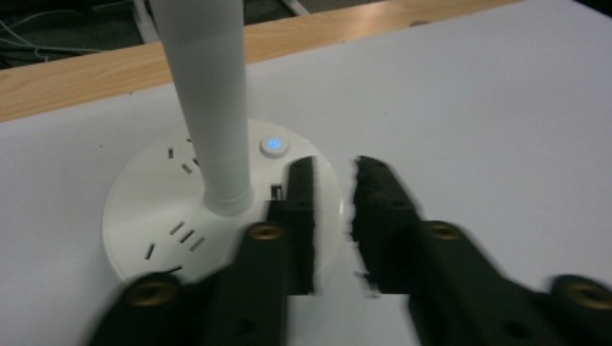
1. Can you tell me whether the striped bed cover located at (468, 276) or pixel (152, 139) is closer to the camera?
not found
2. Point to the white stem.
(210, 107)
